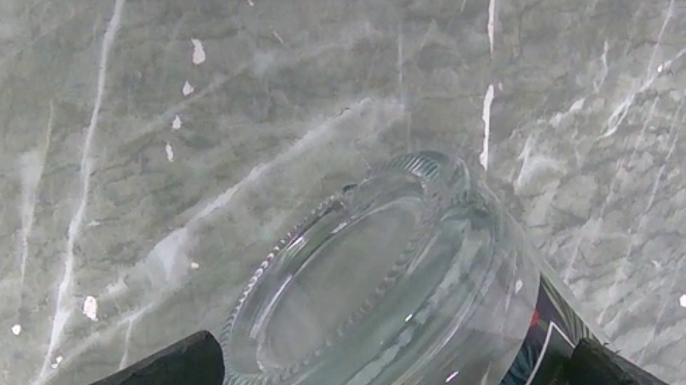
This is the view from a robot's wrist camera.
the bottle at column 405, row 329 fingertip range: 2.0 centimetres
